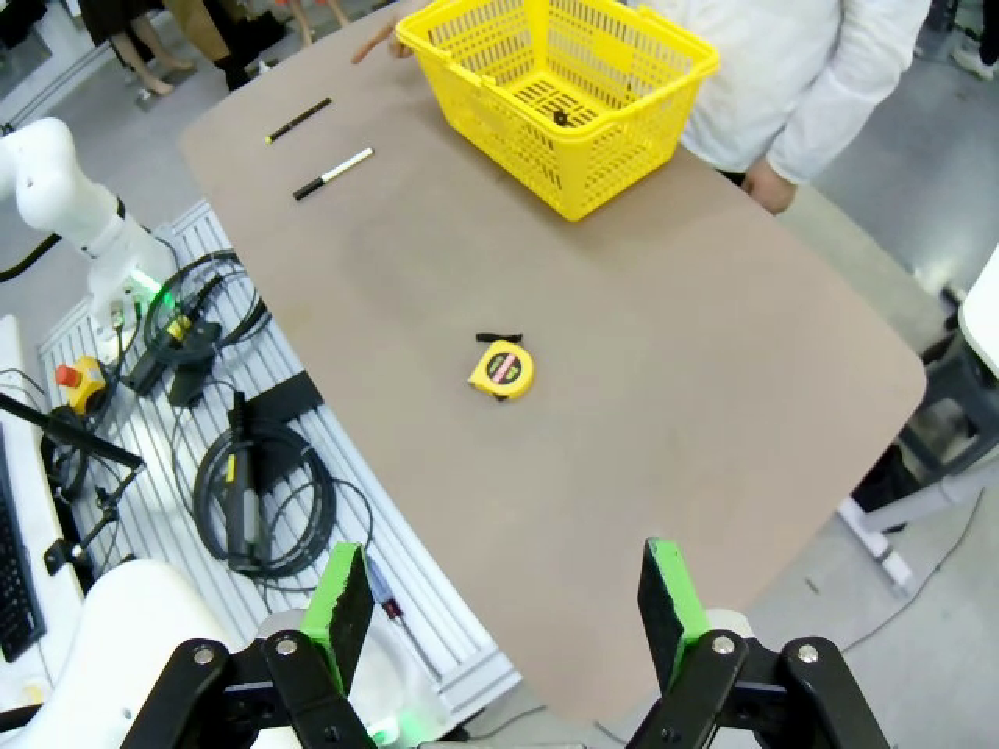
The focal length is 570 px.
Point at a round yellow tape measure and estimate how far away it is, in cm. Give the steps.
Position in the image: (504, 370)
Edges: (501, 336), (501, 398)
Apparent size = 398 − 336 = 62 px
True size ≈ 7.1 cm
Distance from the camera = focal length × true size / apparent size = 570 × 7.1 / 62 = 65.3 cm
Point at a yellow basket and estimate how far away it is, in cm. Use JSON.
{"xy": [573, 92], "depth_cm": 78.3}
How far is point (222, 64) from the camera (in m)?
2.404
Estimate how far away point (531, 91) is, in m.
0.800
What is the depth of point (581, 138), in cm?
53.6
